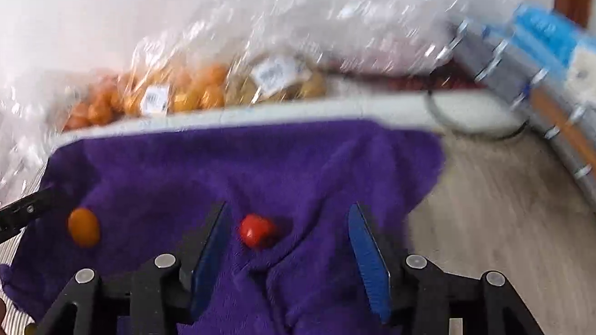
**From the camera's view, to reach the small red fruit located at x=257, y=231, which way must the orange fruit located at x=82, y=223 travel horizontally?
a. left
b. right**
b

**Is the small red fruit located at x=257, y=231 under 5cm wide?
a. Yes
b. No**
a

